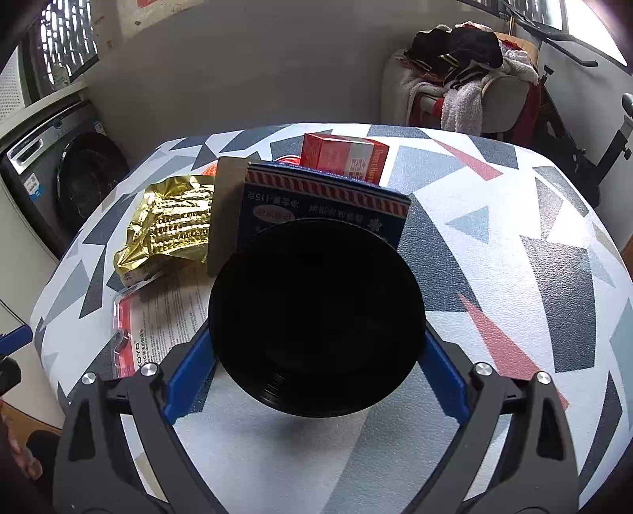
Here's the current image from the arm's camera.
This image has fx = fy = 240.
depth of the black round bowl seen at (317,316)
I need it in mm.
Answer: It's about 111 millimetres away.
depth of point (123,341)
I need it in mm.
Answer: It's about 148 millimetres away.
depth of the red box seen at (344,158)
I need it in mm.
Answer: It's about 189 millimetres away.
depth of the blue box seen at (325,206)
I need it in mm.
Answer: It's about 115 millimetres away.
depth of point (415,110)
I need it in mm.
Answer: It's about 784 millimetres away.
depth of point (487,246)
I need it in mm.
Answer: It's about 181 millimetres away.
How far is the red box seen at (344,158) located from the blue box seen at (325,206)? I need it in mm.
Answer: The distance is about 94 millimetres.
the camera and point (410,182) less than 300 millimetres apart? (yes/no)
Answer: yes
